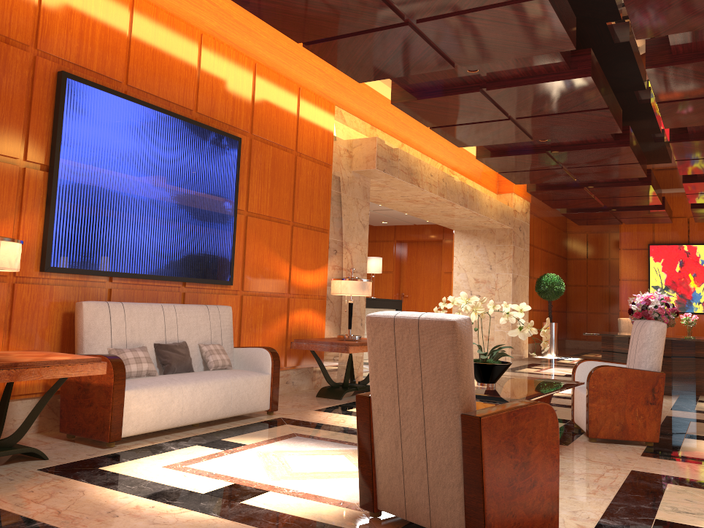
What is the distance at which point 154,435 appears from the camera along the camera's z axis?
470 centimetres

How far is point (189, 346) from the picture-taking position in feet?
17.6

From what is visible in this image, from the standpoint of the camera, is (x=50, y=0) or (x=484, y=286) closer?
(x=50, y=0)

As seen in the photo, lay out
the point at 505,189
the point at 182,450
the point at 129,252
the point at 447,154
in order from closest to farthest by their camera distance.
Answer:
1. the point at 182,450
2. the point at 129,252
3. the point at 447,154
4. the point at 505,189

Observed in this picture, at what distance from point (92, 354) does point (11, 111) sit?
173cm

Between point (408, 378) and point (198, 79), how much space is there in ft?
13.6

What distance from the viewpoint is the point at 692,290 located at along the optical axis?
15.9 metres

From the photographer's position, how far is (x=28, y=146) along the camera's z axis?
445 cm

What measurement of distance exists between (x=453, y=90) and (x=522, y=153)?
9.48ft

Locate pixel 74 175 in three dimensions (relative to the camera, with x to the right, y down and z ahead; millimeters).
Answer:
(-2032, -649, 4707)

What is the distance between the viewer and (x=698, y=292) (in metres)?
15.8

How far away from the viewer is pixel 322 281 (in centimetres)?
771

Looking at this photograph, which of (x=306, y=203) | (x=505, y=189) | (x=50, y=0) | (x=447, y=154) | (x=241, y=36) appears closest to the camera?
(x=50, y=0)

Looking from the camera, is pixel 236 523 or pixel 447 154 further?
pixel 447 154

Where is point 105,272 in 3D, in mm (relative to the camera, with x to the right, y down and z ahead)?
(-1885, 63, 4950)

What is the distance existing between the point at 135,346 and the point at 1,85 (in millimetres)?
2036

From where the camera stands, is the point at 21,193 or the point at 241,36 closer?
the point at 21,193

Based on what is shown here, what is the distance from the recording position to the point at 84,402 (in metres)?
4.32

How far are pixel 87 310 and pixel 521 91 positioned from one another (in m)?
4.71

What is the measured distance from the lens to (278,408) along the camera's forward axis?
6085 millimetres

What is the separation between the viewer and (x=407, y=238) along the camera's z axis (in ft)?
53.1

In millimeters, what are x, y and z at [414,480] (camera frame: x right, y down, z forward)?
(270, 934, 2821)

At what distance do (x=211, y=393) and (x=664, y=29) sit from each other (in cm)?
458
